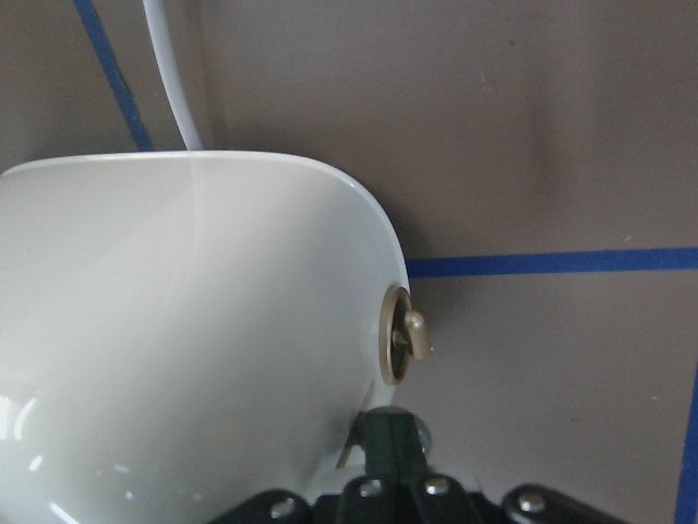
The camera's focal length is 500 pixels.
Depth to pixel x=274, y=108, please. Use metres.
0.213 m
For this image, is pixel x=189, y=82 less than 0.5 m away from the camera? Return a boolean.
True
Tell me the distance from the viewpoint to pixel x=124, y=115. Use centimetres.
23.8 cm
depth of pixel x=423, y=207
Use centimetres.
21.7 cm
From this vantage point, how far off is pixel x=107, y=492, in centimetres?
10.9 cm
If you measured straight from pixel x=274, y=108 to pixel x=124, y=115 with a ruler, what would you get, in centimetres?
7.9 cm
